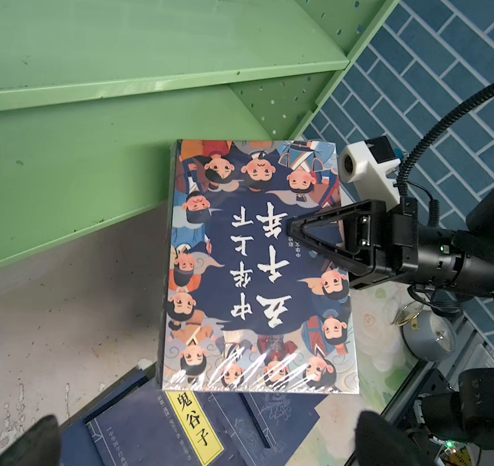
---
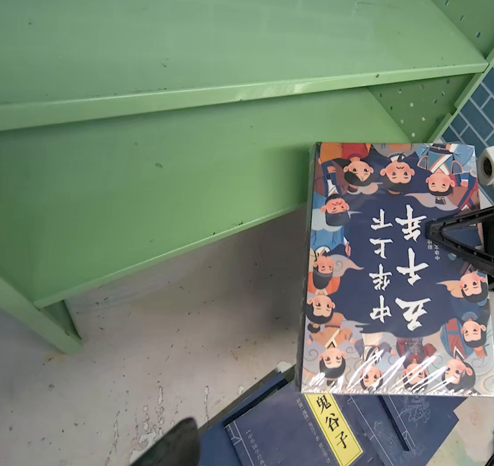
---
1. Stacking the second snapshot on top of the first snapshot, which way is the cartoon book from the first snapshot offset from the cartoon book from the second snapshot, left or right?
left
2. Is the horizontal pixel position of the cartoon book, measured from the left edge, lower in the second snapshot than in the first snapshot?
no
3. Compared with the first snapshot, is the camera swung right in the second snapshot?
no
